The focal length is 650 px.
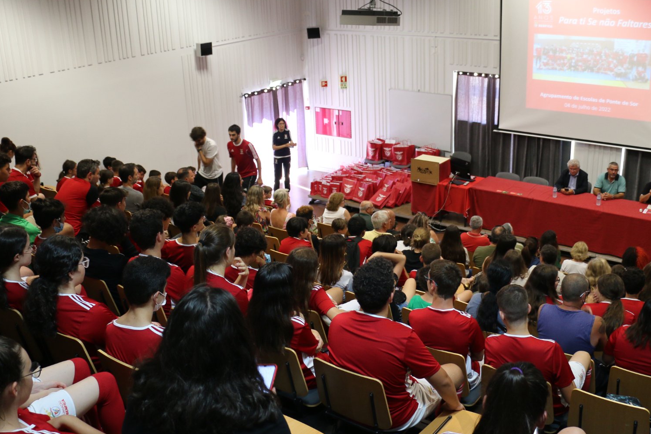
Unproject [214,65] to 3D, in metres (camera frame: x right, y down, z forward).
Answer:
(-2.04, -2.79, 12.04)

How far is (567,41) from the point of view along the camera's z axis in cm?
1055

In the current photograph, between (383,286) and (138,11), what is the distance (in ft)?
29.0

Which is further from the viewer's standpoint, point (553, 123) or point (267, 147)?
point (267, 147)

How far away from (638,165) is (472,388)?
7784mm

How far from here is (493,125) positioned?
38.8 feet

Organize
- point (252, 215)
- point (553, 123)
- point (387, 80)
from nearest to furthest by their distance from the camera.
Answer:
point (252, 215), point (553, 123), point (387, 80)

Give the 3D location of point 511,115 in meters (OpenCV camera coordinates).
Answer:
(3.34, -1.82, 11.55)

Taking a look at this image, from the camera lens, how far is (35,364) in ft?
8.74

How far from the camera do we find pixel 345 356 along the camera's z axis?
341cm

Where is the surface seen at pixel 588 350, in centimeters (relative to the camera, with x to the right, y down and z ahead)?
(177, 90, 434)

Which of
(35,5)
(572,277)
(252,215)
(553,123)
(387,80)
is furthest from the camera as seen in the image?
(387,80)

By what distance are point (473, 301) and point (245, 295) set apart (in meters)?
1.97

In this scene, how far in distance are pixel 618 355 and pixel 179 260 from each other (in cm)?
331

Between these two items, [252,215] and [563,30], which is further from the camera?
[563,30]

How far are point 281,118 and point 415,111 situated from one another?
8.77ft

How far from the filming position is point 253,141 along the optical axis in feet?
43.3

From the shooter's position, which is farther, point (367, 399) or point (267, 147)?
point (267, 147)

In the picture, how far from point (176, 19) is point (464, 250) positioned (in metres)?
7.08

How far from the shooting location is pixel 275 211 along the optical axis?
7.61m

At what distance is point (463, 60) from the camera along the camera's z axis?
11.9 m

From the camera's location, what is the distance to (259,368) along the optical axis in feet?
7.34

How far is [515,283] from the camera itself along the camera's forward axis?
18.0 feet
